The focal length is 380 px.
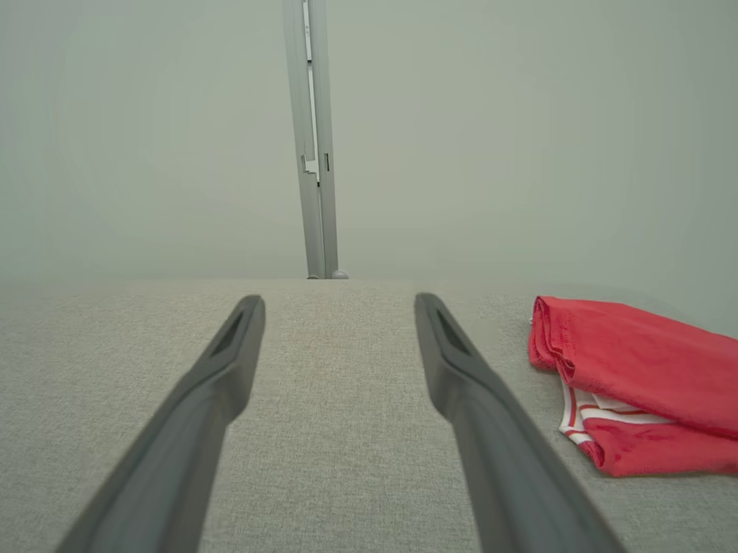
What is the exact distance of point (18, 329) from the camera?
403mm

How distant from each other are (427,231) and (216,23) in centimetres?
57.3

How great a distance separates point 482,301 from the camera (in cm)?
46.5

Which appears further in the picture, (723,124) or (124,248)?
(124,248)

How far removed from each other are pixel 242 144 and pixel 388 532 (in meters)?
0.73

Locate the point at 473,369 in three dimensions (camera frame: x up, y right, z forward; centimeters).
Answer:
(-2.0, 2.2, 8.3)

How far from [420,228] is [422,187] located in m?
0.09

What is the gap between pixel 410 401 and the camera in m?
0.31

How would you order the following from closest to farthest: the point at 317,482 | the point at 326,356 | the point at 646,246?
the point at 317,482 < the point at 326,356 < the point at 646,246

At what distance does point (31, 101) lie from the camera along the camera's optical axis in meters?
0.73

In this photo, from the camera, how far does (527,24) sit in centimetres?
65.9

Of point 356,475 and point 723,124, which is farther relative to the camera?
point 723,124

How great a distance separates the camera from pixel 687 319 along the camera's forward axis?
1.525 ft

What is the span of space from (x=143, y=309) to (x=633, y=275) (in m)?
0.90

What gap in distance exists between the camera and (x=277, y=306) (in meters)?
0.45

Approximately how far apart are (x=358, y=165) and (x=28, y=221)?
0.84 m

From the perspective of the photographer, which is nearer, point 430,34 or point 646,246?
point 430,34

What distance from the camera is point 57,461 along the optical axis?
0.810 feet

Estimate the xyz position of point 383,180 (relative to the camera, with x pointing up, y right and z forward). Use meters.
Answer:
(0.195, 0.030, 0.783)

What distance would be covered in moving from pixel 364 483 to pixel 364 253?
63.3cm

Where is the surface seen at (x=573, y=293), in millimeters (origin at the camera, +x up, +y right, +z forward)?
(-21, 256, 507)

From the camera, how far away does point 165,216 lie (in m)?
0.82

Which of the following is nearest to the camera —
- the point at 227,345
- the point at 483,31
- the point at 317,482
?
the point at 227,345
